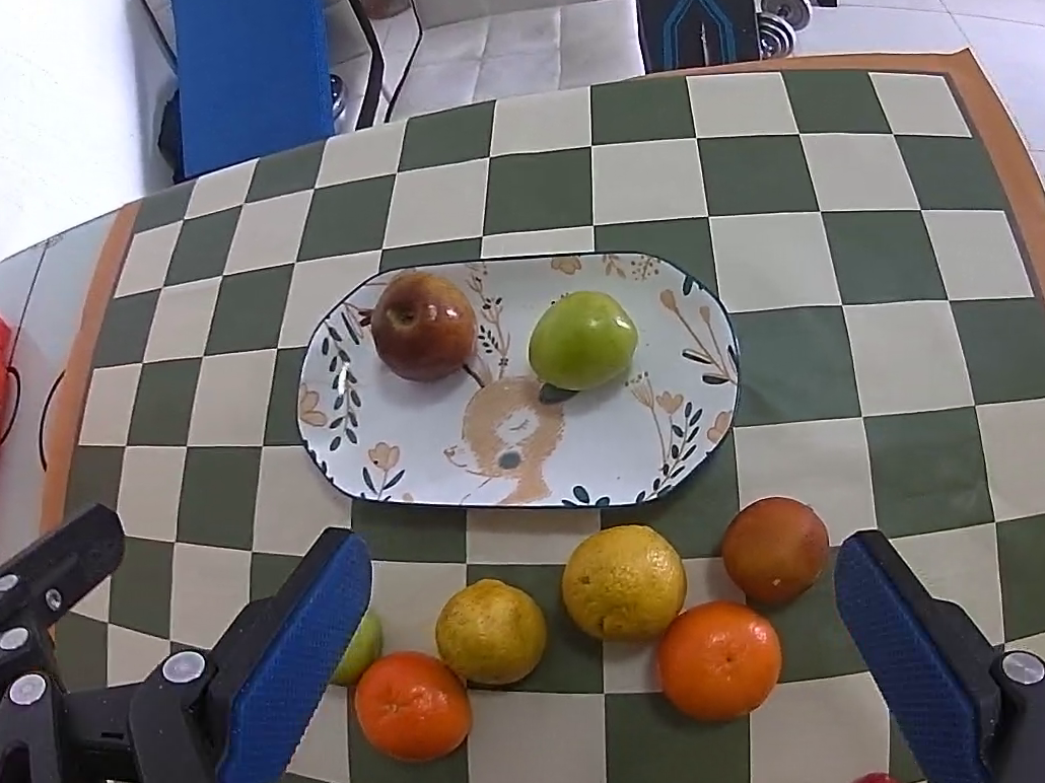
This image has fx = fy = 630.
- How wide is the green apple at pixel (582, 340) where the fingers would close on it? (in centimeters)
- 6.1 centimeters
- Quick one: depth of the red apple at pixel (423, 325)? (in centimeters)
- 33.9 centimeters
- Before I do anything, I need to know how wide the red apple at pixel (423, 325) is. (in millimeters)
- 62 millimeters
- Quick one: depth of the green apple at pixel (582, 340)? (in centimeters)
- 33.3 centimeters
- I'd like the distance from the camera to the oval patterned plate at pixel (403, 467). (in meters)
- 0.361 meters
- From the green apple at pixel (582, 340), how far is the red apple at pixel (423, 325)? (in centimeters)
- 9.0 centimeters
